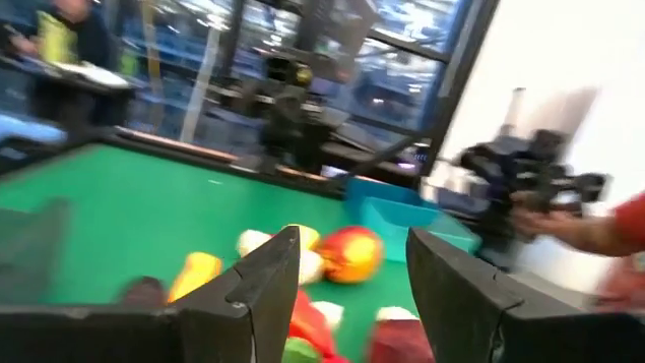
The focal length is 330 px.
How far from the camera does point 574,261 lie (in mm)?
2932

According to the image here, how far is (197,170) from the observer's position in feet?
2.191

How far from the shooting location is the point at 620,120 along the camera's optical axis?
8.611 feet

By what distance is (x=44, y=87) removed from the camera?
217.1 centimetres

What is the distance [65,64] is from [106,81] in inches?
8.31

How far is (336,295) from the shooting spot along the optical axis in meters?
0.405

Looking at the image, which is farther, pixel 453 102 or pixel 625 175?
pixel 625 175

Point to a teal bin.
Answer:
(392, 214)

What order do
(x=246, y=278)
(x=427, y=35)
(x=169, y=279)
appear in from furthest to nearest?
(x=427, y=35), (x=169, y=279), (x=246, y=278)

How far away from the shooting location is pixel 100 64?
2177 mm

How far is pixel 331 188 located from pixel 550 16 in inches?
129.39

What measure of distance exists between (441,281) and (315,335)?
248mm

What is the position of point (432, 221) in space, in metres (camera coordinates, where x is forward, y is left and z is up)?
(0.684, -0.229, -0.083)

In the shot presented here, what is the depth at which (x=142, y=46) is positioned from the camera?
2.507 m

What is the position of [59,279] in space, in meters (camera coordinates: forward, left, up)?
(0.300, 0.241, -0.089)

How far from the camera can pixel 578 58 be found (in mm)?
2789

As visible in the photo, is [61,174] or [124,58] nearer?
[61,174]

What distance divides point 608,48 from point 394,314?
347.1 cm
